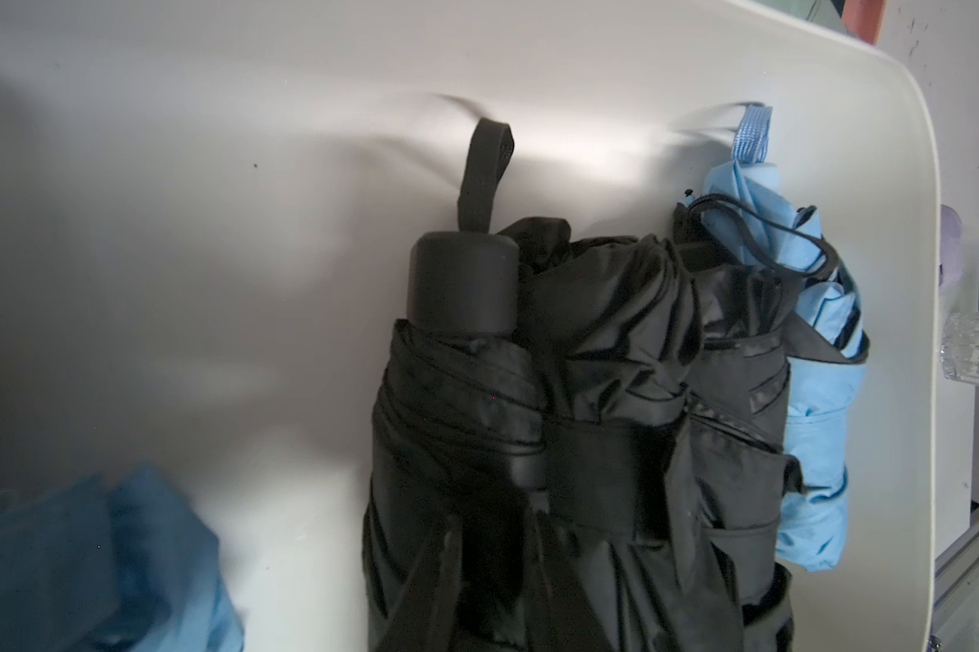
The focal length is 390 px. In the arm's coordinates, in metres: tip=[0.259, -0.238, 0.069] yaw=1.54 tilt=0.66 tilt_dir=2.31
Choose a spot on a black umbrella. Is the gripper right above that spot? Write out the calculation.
Black umbrella: pixel (461, 358)
Going straight down, the gripper lands at: (493, 527)
Error right in the picture ≈ -0.007 m
Error up in the picture ≈ 0.039 m
Picture right, in the arm's axes = (cos(yaw), sin(yaw)) = (cos(1.54), sin(1.54)) = (0.031, 1.000)
Picture up, in the arm's axes = (-sin(yaw), cos(yaw)) = (-1.000, 0.031)
Move = error right × picture right + error up × picture up = -0.007 × (0.031, 1.000) + 0.039 × (-1.000, 0.031) = (-0.039, -0.006) m
Goal = tip + move = (0.259, -0.238) + (-0.039, -0.006) = (0.220, -0.244) m
Length of the move = √((-0.039)² + (-0.006)²) = 0.039 m
Lined up (within 0.02 m)? 0.039 ≥ 0.02, so no
